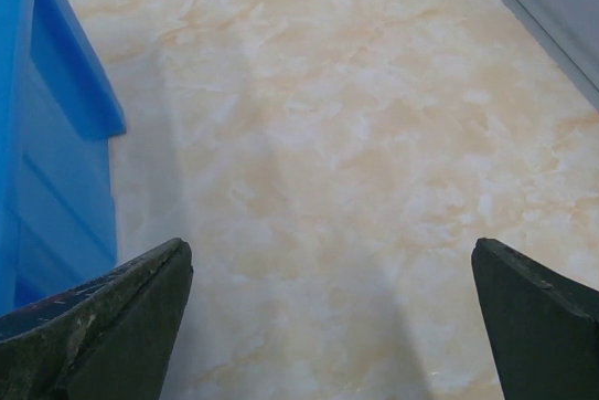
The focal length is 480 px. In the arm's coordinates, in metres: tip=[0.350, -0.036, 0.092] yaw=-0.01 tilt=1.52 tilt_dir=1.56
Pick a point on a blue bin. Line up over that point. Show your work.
Blue bin: at (1, 115)
Spot straight below the gripper: (338, 336)
Error right in the picture ≈ -0.094 m
Error up in the picture ≈ 0.022 m
Picture right, in the arm's axes = (cos(yaw), sin(yaw)) = (cos(-0.01), sin(-0.01)) = (1.000, -0.010)
Picture up, in the arm's axes = (-sin(yaw), cos(yaw)) = (0.010, 1.000)
Move = error right · picture right + error up · picture up = -0.094 · (1.000, -0.010) + 0.022 · (0.010, 1.000) = (-0.094, 0.023) m
Goal = tip + move = (0.350, -0.036) + (-0.094, 0.023) = (0.256, -0.013) m
Length of the move = √((-0.094)² + 0.023²) = 0.097 m
Lined up already (within 0.02 m)? 0.097 ≥ 0.02, so no
